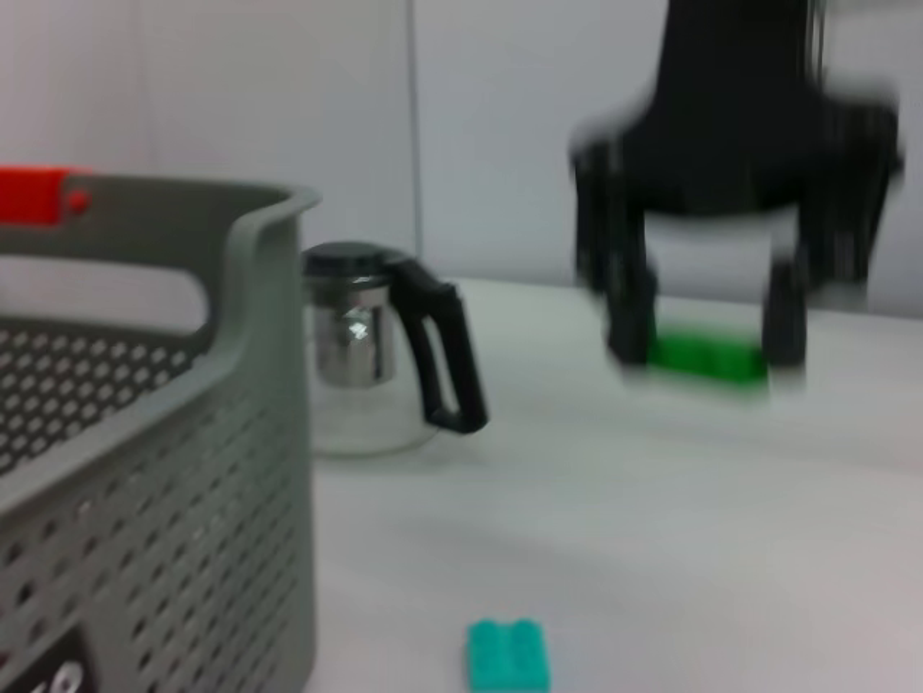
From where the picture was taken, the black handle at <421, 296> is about 494 mm away.
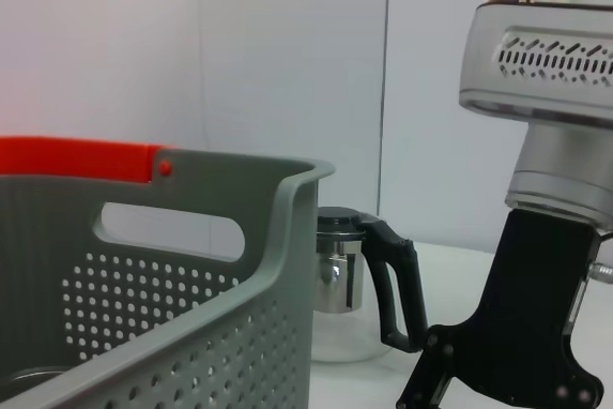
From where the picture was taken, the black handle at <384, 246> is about 505 mm away.
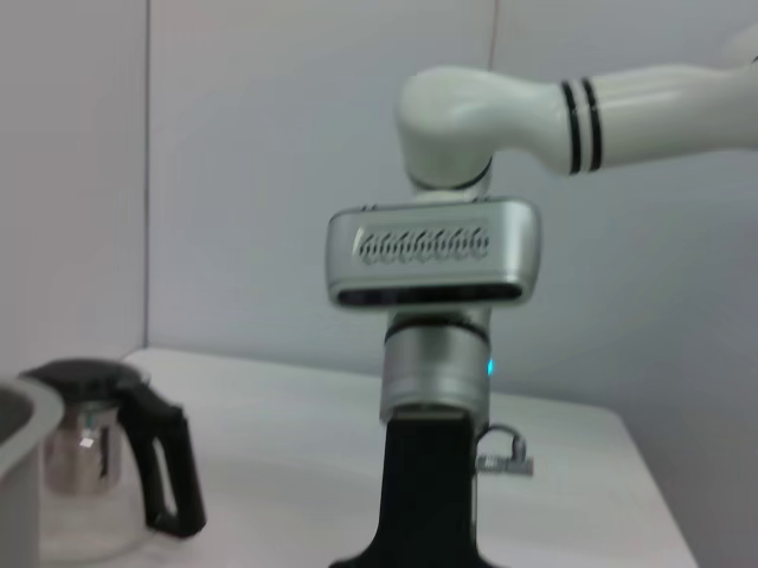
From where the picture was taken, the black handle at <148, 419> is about 461 mm away.
